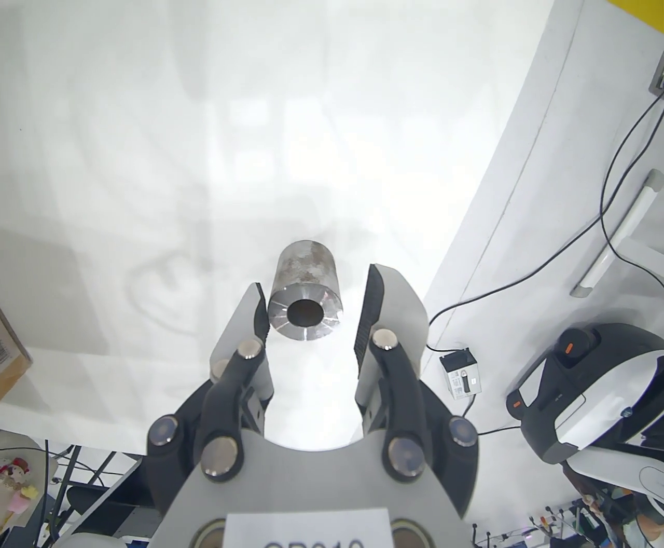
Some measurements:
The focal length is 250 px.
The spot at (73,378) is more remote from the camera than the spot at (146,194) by 9cm.
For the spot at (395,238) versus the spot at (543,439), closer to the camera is the spot at (395,238).
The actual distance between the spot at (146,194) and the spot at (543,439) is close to 164cm.
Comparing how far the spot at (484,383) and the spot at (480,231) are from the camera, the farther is the spot at (484,383).
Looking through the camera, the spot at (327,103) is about 11cm away.
